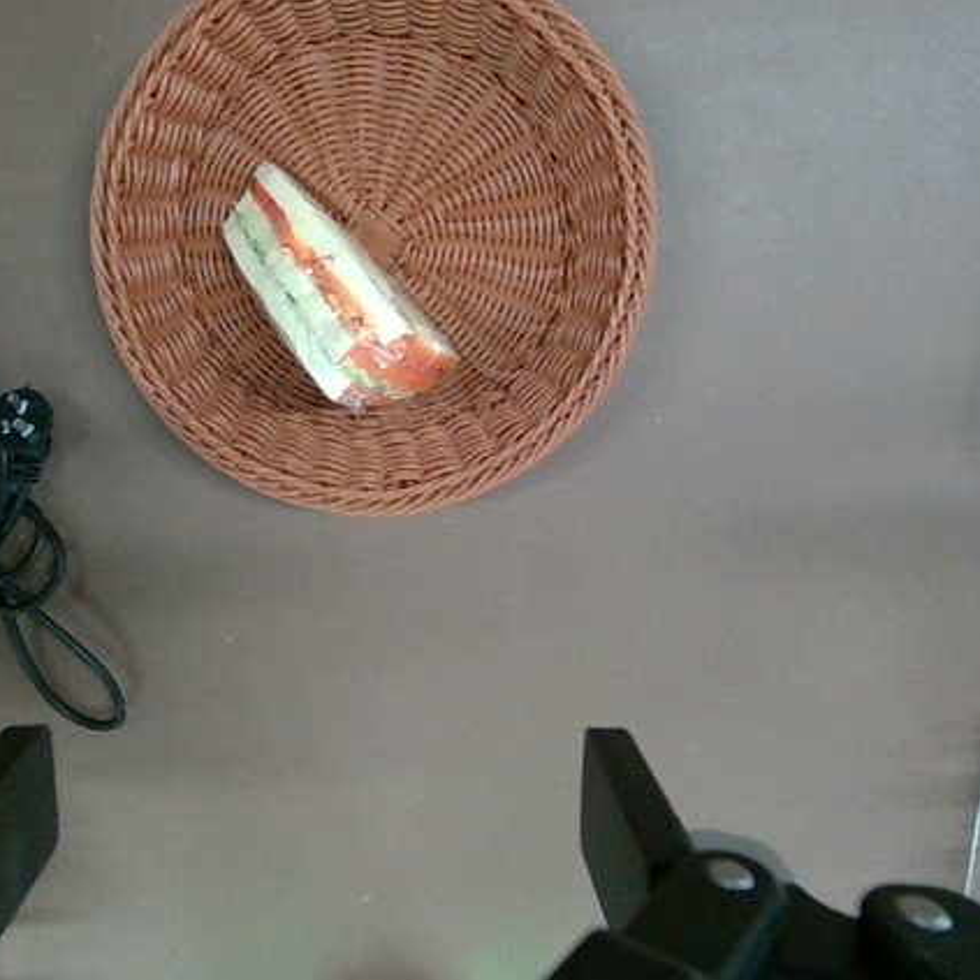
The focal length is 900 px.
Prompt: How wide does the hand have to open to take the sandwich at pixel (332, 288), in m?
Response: about 0.058 meters

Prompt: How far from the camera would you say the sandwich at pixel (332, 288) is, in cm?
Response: about 42.9 centimeters

